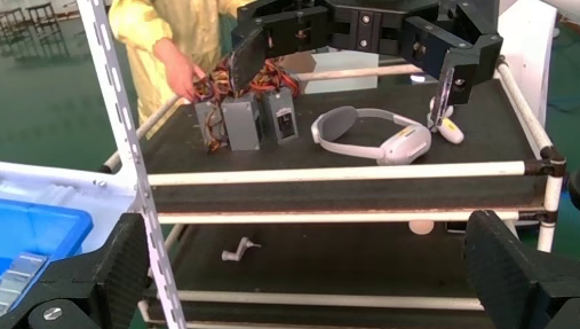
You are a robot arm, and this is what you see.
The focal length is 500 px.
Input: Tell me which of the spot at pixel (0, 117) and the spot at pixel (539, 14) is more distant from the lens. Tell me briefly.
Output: That's the spot at pixel (0, 117).
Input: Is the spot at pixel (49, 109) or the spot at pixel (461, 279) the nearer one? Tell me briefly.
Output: That would be the spot at pixel (461, 279).
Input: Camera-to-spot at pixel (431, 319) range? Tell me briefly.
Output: Roughly 1.32 meters.
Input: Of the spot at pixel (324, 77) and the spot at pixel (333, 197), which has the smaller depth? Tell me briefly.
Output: the spot at pixel (333, 197)
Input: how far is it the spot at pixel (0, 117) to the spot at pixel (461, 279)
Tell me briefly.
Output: It's about 4.00 meters.
